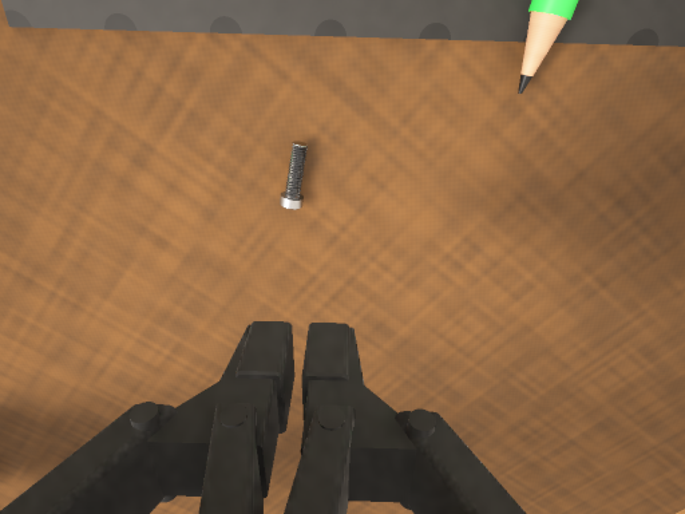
measured depth of the bolt near (295, 178) - 166 millimetres
the bolt near (295, 178) to pixel (376, 240) dist - 45 millimetres
pixel (682, 433)–pixel (430, 115) distance - 232 millimetres
true distance pixel (387, 26) to pixel (237, 130) - 65 millimetres
measured depth of pixel (682, 433) - 243 millimetres
